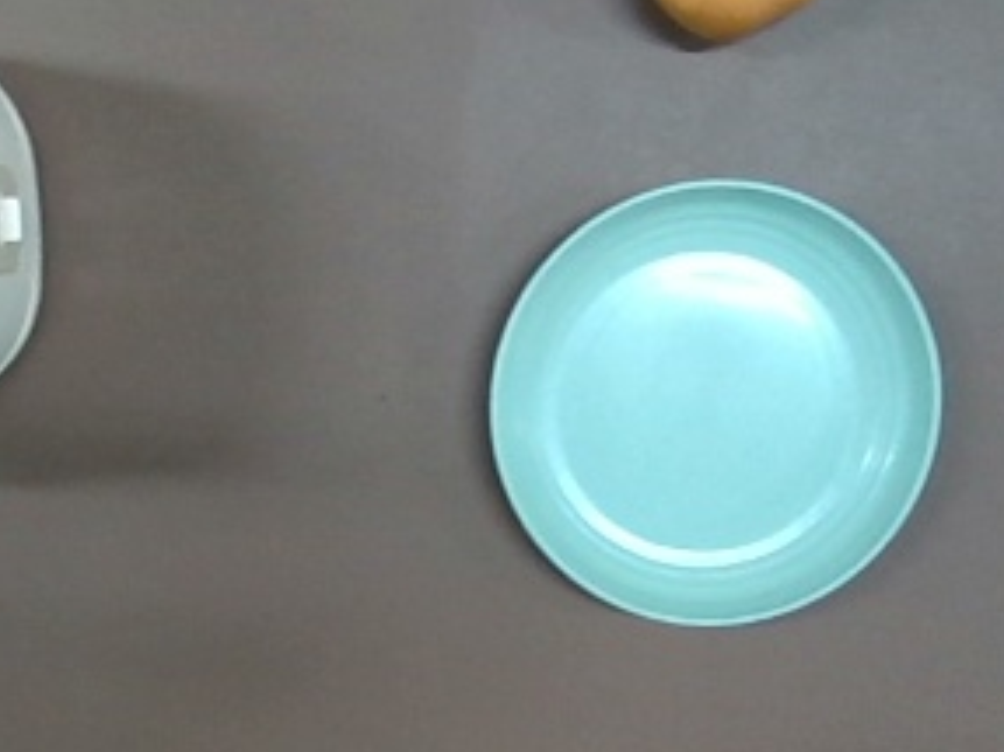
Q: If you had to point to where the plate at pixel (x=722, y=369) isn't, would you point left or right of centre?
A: Left.
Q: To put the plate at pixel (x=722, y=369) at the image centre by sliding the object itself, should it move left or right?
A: Left.
